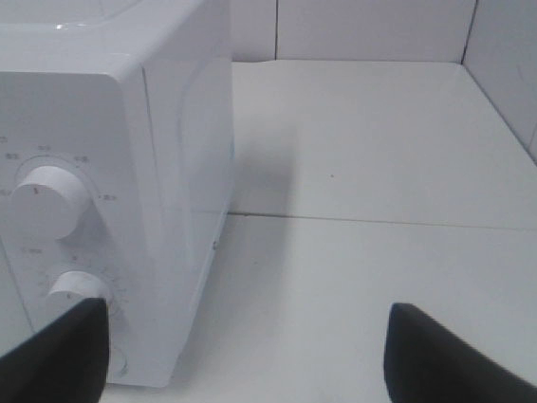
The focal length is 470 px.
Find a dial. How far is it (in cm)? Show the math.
Location: (51, 199)
Edge pixels: (26, 232), (72, 173)
Size in the image = √((72 − 26)² + (232 − 173)²) = 75 px
Physical size ≈ 4.3 cm
Distance = focal length × physical size ÷ size in the image = 470 × 4.3 ÷ 75 = 26.9 cm
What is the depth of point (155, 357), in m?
0.335
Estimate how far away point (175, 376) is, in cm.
38.1
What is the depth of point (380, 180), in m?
0.602
